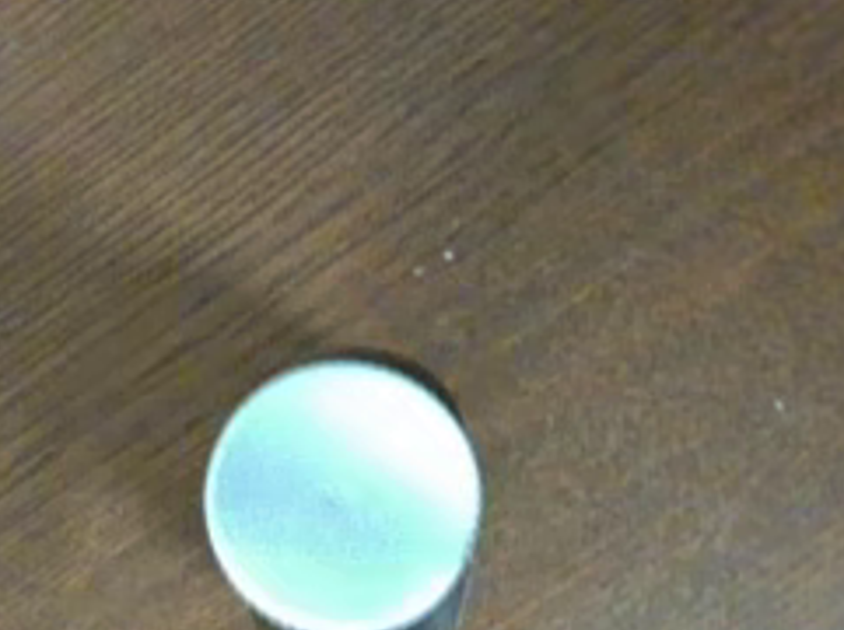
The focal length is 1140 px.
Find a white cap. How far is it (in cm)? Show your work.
Position in the image: (341, 477)
Edge pixels: (204, 502), (478, 502)
Size in pixels = 478 − 204 = 274 px
Physical size ≈ 2.9 cm
Depth = focal length × physical size / size in pixels = 1140 × 2.9 / 274 = 12.1 cm
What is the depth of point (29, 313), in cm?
24.0
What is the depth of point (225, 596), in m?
0.231
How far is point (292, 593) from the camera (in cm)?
12.1
